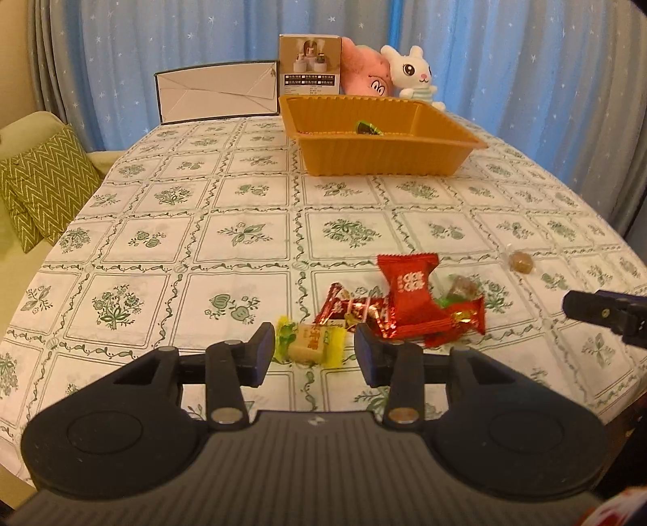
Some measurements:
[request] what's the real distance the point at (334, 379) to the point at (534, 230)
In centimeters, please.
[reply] approximately 30.6 cm
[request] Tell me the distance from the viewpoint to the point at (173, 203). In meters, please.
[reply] approximately 0.317 m
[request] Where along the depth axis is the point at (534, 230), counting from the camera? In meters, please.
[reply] approximately 0.299 m
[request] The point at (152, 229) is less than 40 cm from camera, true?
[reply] yes
